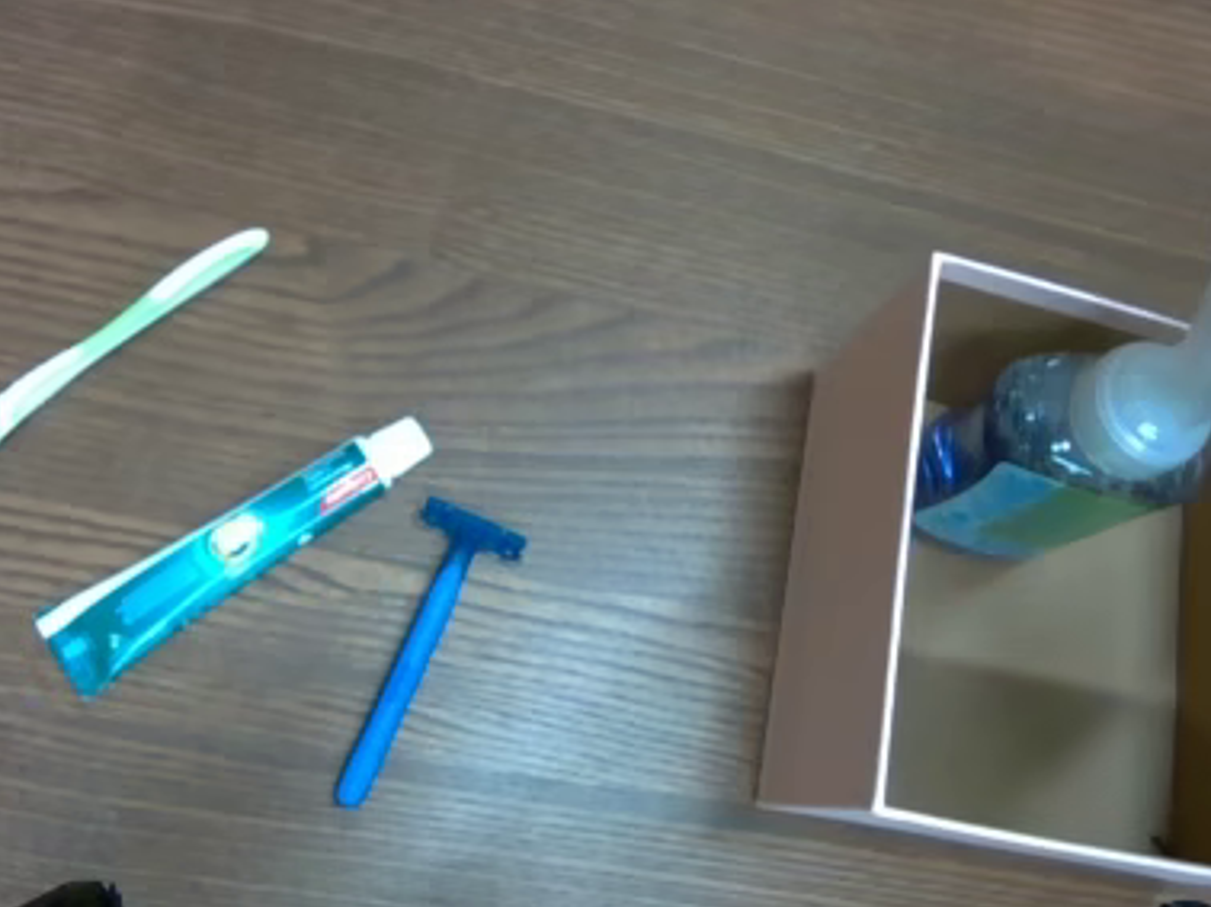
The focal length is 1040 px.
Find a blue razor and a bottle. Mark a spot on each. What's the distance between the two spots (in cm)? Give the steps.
Blue razor: at (475, 533), depth ≈ 38.6 cm
Bottle: at (1065, 456), depth ≈ 33.9 cm
Offset across the image ≈ 20.1 cm
Depth offset = 38.6 − 33.9 = 4.7 cm
Straight-line distance = √(offset across the image² + depth offset²) = √(20.1² + 4.7²) = 20.6 cm
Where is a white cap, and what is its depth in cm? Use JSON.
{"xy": [395, 443], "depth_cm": 37.7}
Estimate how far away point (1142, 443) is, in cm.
32.1
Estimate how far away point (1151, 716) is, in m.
0.445
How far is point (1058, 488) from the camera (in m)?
0.347
